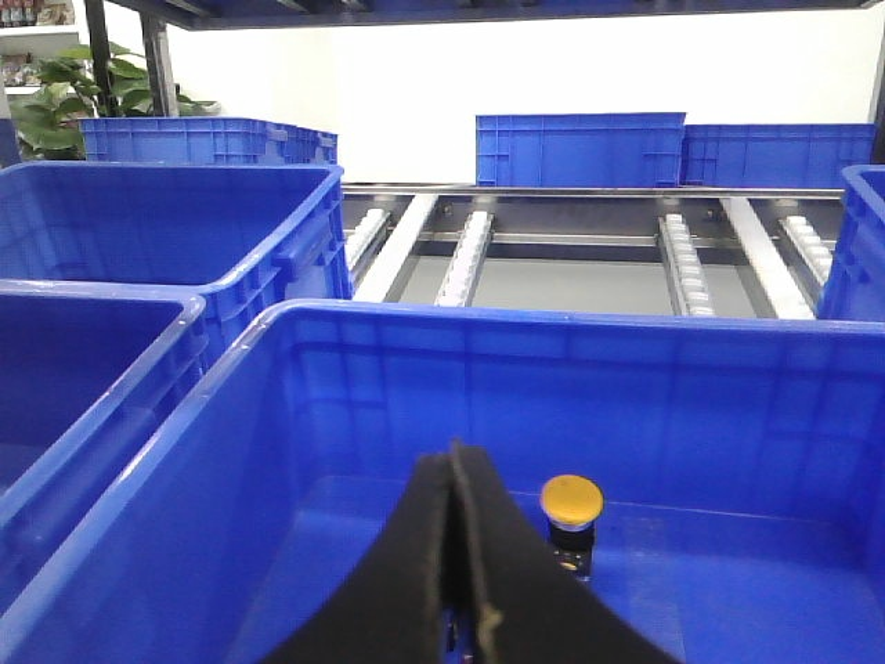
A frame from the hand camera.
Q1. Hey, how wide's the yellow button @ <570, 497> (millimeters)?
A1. My estimate is 38 millimeters.

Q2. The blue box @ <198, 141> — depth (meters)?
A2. Looks like 1.590 meters.

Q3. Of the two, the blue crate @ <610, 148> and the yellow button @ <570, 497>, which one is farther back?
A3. It would be the blue crate.

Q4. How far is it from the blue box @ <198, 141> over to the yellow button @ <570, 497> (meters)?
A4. I'd say 1.423 meters.

